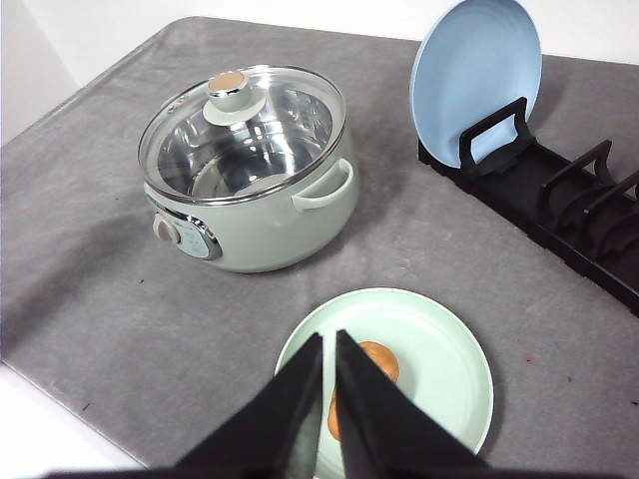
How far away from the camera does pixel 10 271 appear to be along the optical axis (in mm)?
615

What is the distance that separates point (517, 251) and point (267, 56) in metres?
0.63

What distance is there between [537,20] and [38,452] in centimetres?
87.8

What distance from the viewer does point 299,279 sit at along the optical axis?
0.53m

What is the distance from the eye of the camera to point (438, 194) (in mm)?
585

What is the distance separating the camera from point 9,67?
4.480 feet

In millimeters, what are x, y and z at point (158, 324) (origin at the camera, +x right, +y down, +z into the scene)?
(-195, 100, 521)

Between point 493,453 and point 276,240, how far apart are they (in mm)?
280

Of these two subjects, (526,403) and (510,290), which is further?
(510,290)

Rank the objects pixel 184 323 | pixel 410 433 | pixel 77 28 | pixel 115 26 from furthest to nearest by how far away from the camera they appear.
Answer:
pixel 77 28 → pixel 115 26 → pixel 184 323 → pixel 410 433

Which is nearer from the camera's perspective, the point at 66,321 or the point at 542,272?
the point at 542,272

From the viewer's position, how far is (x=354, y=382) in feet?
0.31

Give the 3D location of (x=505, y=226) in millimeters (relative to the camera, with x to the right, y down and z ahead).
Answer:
(210, -14, 536)

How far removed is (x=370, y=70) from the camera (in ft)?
2.62

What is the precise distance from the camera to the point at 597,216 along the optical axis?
50.0cm

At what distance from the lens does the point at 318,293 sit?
0.51 metres

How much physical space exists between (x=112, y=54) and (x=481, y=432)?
55.77 inches

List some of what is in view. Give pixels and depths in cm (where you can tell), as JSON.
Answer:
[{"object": "green plate", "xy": [439, 340], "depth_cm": 44.8}, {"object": "black rack", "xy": [559, 200], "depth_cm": 52.5}, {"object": "blue plate", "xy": [479, 75], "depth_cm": 56.6}, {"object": "glass lid", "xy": [241, 131]}]
